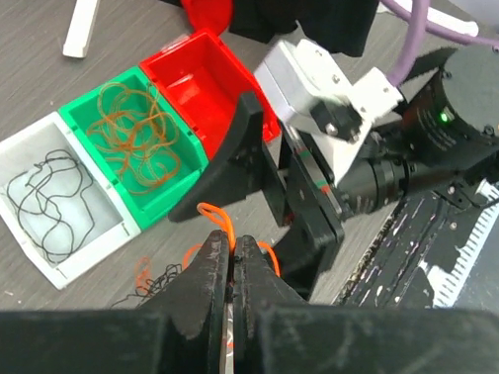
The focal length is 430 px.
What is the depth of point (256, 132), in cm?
28.7
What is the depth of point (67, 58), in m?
0.653
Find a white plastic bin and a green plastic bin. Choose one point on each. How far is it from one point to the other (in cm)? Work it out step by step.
White plastic bin: at (9, 168), depth ≈ 54.6 cm
Green plastic bin: at (149, 206), depth ≈ 54.3 cm
Difference across the image ≈ 18.8 cm
Depth difference = 54.6 − 54.3 = 0.3 cm
Distance = √(difference across the image² + depth difference²) = √(18.8² + 0.3²) = 18.8 cm
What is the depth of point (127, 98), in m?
0.589
